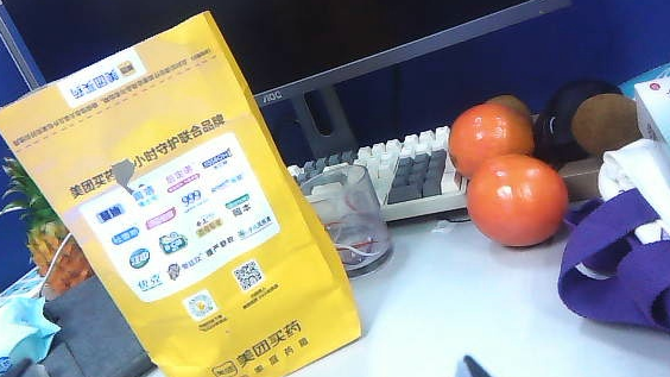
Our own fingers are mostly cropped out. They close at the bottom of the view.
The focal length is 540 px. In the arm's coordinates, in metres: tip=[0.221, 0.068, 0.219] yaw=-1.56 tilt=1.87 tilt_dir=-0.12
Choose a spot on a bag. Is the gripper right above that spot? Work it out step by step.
Bag: at (179, 230)
Going straight down, the gripper lands: below the picture
Gap right in the picture ≈ -0.106 m
Gap up in the picture ≈ 0.275 m
Picture right, in the arm's axes = (cos(yaw), sin(yaw)) = (cos(-1.56), sin(-1.56)) = (0.011, -1.000)
Picture up, in the arm's axes = (-sin(yaw), cos(yaw)) = (1.000, 0.011)
Move = gap right × picture right + gap up × picture up = -0.106 × (0.011, -1.000) + 0.275 × (1.000, 0.011) = (0.274, 0.109) m
New position = tip + move = (0.221, 0.068) + (0.274, 0.109) = (0.495, 0.177) m
Length of the move = √(0.274² + 0.109²) = 0.295 m
Lined up (within 0.02 m)? 0.295 ≥ 0.02, so no
